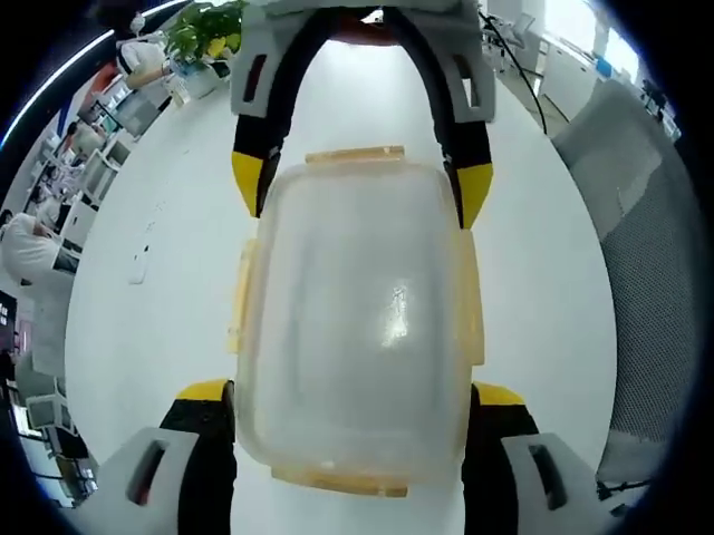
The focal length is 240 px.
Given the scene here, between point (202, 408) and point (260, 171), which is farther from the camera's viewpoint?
point (260, 171)

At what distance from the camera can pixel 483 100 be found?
72 millimetres

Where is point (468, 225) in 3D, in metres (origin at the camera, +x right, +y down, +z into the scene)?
(0.068, -0.030, 0.128)

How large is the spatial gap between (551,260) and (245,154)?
0.246 metres

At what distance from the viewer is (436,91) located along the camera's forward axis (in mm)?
78

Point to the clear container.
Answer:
(355,334)

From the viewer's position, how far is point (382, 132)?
23.6 centimetres

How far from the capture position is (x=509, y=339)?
0.145 metres

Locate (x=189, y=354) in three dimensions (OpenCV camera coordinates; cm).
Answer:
(-16.4, 7.9, 18.5)

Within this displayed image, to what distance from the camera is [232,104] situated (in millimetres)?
83

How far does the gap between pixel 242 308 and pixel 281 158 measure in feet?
0.681

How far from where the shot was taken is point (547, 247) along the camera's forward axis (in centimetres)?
16.1

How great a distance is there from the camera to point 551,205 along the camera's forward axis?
17.3cm

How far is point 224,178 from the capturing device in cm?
25.8

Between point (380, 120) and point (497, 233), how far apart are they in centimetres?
19.1

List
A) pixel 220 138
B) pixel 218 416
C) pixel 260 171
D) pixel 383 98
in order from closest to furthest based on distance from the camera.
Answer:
pixel 218 416 → pixel 260 171 → pixel 383 98 → pixel 220 138

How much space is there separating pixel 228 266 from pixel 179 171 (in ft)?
0.910

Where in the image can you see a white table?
(145, 334)

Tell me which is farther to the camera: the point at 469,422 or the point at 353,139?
the point at 353,139

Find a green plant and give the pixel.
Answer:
(208, 22)

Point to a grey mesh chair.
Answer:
(653, 280)
